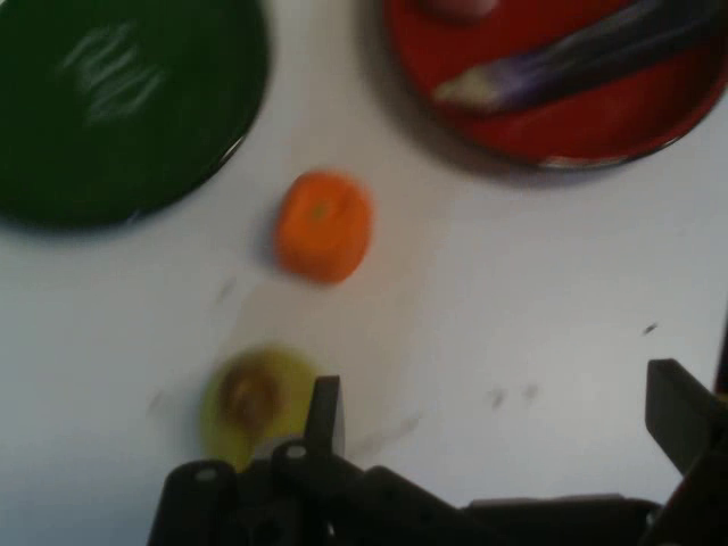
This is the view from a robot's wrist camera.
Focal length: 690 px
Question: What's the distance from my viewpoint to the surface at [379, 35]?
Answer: about 47 cm

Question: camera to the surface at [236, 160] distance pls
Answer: about 44 cm

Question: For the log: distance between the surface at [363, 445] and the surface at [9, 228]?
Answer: about 25 cm

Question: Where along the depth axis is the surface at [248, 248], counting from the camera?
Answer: about 43 cm

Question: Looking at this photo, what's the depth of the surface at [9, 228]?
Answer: about 42 cm

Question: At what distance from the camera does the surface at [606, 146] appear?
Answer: about 45 cm

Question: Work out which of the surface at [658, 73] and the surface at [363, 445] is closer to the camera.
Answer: the surface at [363, 445]

